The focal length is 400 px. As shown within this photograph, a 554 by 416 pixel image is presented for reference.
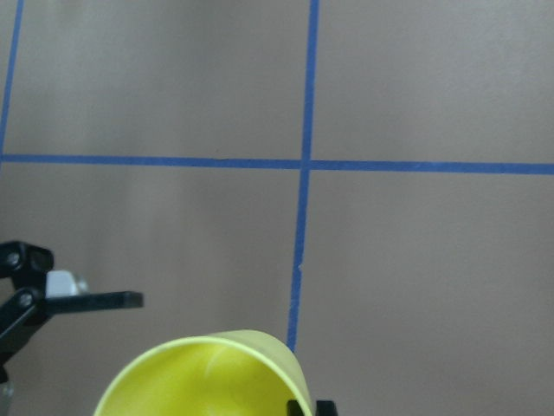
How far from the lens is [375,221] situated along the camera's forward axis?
1.280ft

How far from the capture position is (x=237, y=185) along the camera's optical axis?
1.405ft

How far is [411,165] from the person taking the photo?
0.39 metres

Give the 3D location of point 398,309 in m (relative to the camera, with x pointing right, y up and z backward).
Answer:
(0.114, -0.097, -0.376)

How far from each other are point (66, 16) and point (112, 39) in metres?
0.08

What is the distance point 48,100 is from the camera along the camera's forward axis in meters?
0.50

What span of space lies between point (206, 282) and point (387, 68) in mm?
289

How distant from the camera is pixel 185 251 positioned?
435 mm

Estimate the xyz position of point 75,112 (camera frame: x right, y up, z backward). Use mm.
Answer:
(-247, 116, -490)

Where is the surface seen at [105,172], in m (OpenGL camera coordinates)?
(-0.202, 0.041, -0.470)

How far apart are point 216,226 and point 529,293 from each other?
0.994 feet

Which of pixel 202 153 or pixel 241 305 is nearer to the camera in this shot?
pixel 241 305

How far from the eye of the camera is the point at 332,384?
384 mm

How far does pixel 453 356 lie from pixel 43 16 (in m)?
0.62

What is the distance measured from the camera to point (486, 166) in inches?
14.59

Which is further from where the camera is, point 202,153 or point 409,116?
point 202,153

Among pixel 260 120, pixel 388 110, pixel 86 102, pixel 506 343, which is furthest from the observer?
pixel 86 102

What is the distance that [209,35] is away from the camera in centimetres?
45.6

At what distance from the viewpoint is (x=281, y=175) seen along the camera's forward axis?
0.42 metres

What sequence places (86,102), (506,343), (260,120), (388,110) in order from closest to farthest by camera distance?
(506,343) < (388,110) < (260,120) < (86,102)

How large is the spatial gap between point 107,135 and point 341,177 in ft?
0.92

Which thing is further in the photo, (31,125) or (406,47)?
(31,125)

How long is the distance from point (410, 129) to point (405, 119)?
0.46 inches
